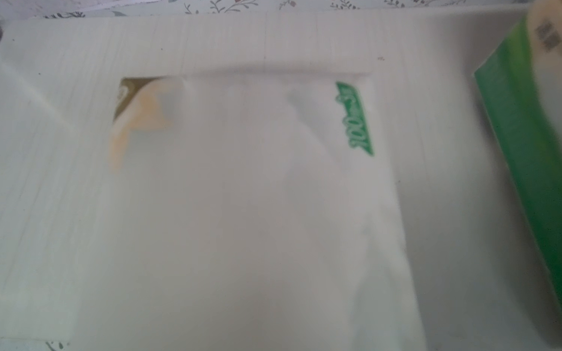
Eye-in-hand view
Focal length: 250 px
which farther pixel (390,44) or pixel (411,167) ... pixel (390,44)
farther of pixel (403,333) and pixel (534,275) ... pixel (534,275)
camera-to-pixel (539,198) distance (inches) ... 4.9
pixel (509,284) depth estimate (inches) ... 4.9
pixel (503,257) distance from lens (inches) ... 5.1
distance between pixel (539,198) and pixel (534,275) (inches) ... 1.3
